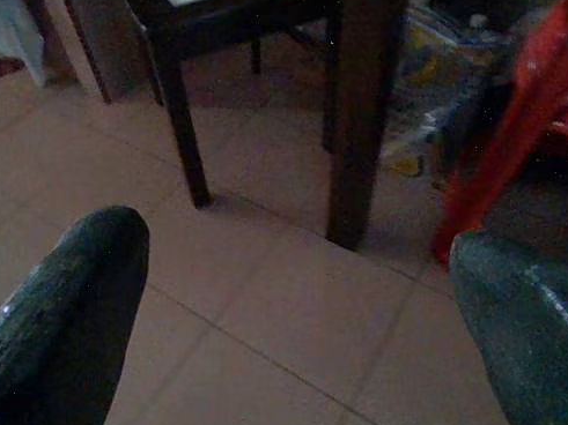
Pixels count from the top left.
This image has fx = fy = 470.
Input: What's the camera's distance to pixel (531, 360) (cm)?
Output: about 7.4 cm
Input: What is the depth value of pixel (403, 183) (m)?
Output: about 1.033 m
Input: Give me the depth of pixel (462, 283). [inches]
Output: about 3.8 in
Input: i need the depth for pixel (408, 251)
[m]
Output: about 0.928 m
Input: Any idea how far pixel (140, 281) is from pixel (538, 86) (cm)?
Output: about 66.2 cm
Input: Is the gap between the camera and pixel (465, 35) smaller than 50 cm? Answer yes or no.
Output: no
